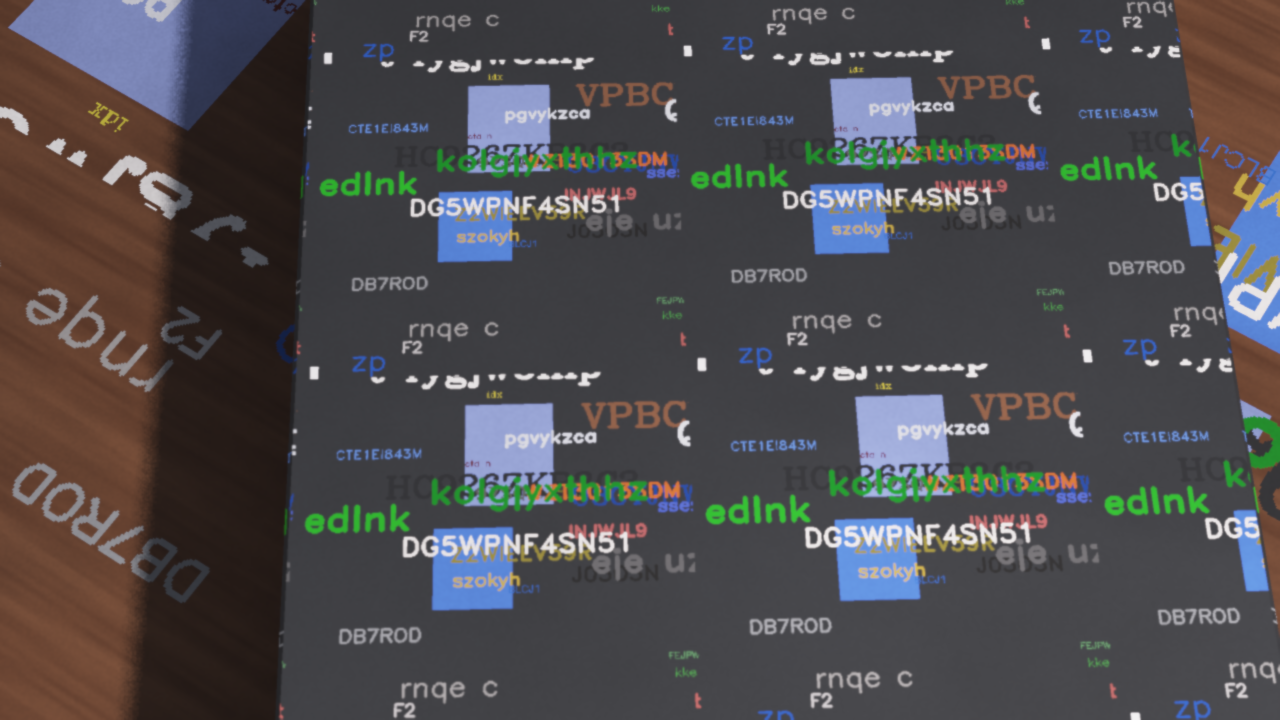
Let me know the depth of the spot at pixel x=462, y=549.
Somewhere near 40.2 centimeters.

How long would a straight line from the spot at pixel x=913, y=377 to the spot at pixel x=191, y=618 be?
I'd say 14.6 centimeters.

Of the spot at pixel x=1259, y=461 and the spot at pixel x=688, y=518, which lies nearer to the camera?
I'd say the spot at pixel x=688, y=518.

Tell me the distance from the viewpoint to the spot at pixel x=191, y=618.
It's 46.3 centimeters away.

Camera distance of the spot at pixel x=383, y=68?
Close to 44.9 centimeters.

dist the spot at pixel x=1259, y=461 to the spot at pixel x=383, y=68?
About 18.6 centimeters apart.

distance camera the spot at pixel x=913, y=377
Close to 41.8 centimeters.

